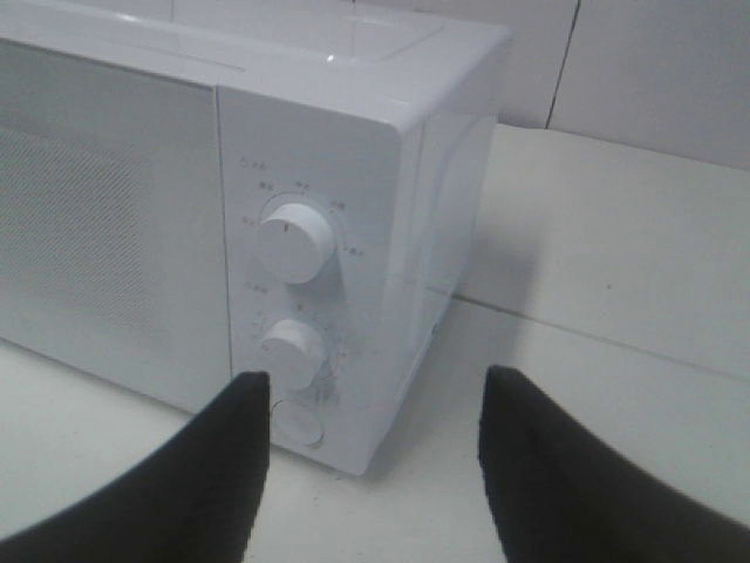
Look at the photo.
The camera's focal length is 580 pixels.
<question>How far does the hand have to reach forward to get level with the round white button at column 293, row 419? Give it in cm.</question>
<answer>Roughly 20.6 centimetres.</answer>
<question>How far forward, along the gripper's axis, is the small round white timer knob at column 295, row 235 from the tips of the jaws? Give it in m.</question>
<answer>Roughly 0.161 metres.</answer>
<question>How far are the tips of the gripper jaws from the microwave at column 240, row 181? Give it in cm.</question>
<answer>Roughly 19.7 centimetres.</answer>
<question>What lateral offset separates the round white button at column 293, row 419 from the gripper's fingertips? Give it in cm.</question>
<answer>Left 4.7 centimetres.</answer>
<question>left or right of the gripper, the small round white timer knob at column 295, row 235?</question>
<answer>Left.</answer>
